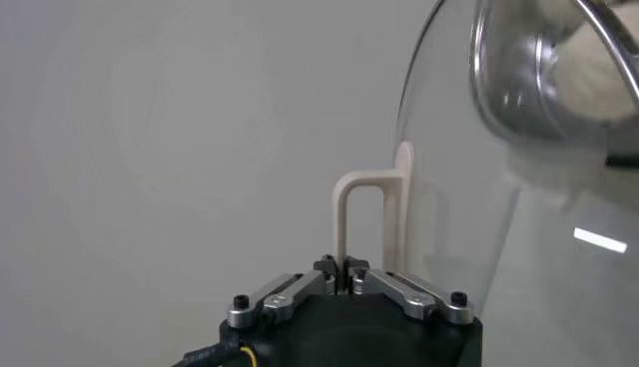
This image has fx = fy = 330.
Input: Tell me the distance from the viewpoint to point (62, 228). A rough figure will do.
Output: around 23in
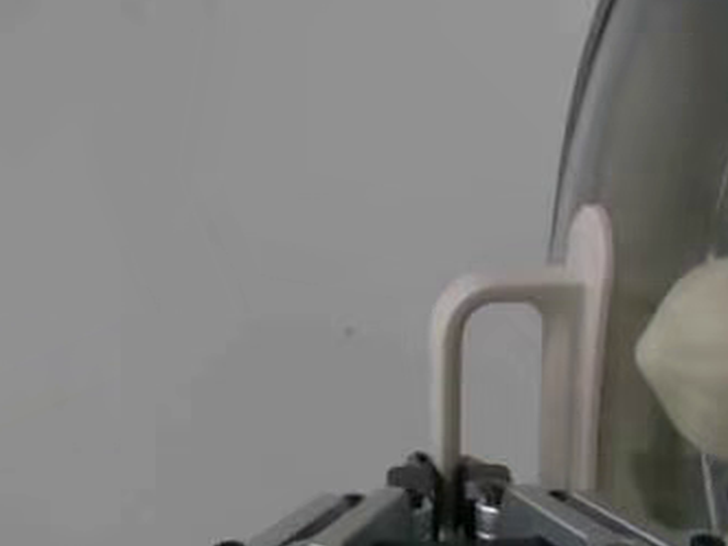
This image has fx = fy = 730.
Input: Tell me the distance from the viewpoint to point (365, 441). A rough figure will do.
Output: around 21in
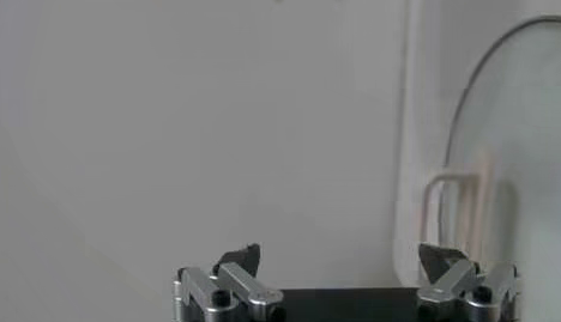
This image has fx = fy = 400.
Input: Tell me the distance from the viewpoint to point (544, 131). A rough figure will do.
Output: around 9in
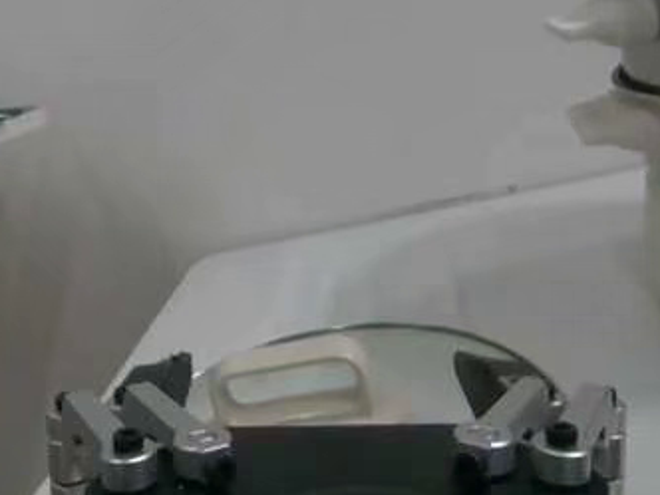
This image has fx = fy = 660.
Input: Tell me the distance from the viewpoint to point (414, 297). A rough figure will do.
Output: around 21in
